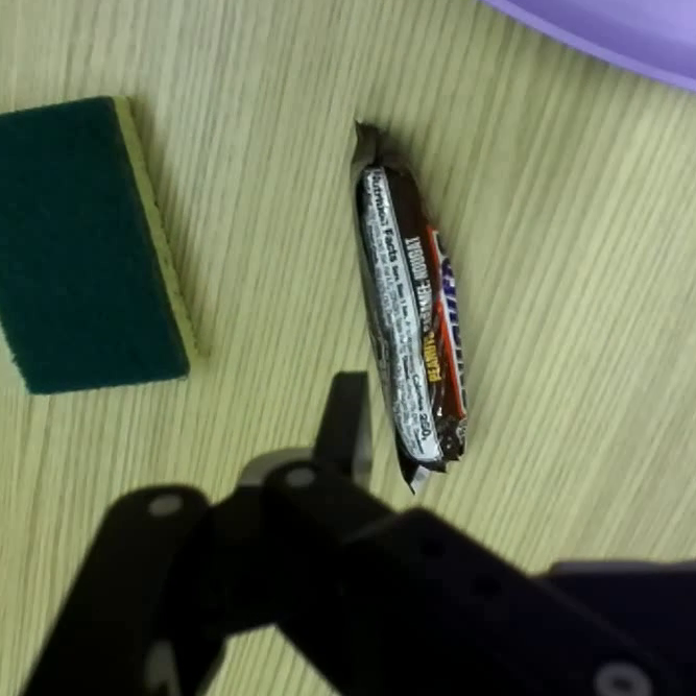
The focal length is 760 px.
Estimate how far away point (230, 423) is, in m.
0.327
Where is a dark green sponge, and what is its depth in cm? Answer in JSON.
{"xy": [43, 165], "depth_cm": 27.8}
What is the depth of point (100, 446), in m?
0.336
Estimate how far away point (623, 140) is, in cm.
27.7
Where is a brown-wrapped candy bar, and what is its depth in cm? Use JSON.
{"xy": [405, 261], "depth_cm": 27.1}
